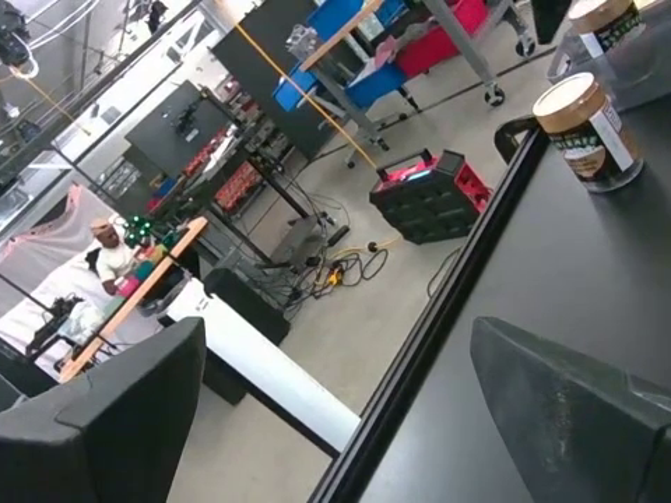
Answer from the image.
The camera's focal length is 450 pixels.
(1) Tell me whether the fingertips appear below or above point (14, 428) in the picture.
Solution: above
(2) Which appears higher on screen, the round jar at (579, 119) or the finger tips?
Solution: the round jar at (579, 119)
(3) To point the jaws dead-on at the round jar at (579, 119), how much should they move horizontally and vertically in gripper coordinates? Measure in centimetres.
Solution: right: 25.2 centimetres; up: 3.2 centimetres
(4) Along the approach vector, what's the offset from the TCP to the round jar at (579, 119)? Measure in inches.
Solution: 13.6 inches
